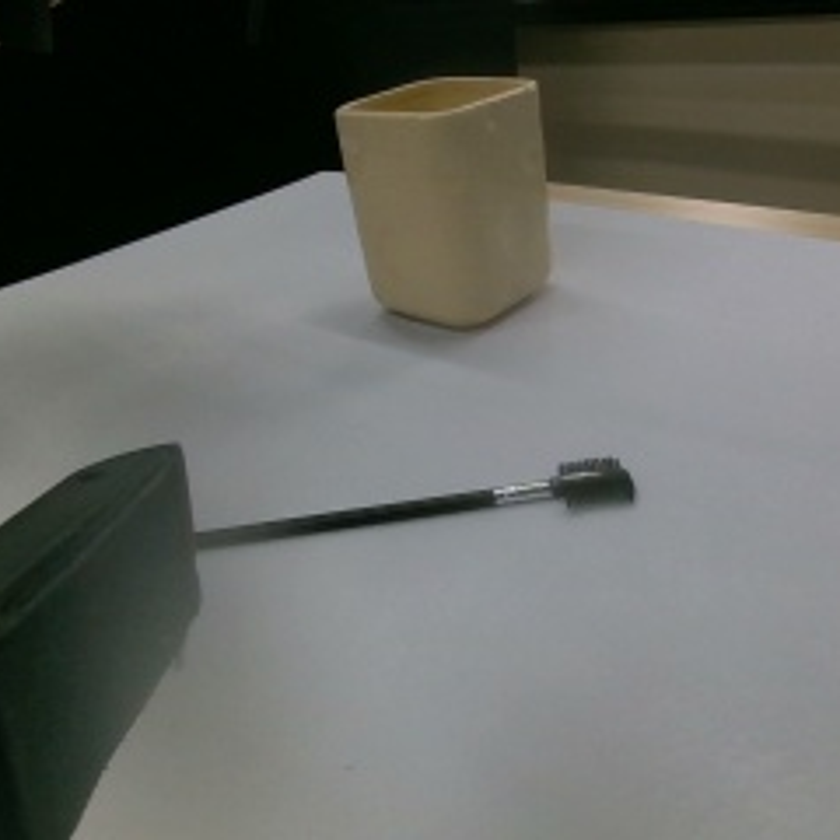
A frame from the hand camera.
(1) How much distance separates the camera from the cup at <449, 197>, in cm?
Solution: About 35.5 cm
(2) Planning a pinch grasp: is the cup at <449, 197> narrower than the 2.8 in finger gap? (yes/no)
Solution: No
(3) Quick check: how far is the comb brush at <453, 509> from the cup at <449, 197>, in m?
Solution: About 0.157 m
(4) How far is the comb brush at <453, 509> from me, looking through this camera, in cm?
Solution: About 27.6 cm
